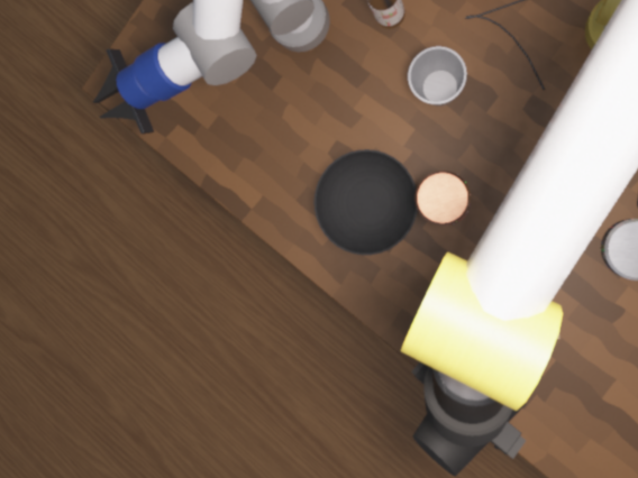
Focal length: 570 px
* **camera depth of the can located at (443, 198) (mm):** 750
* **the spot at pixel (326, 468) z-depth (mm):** 1599
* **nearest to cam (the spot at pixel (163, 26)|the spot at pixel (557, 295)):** spot at pixel (557, 295)
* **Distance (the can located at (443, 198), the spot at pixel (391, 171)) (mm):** 134
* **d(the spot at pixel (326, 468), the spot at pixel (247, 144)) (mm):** 1030
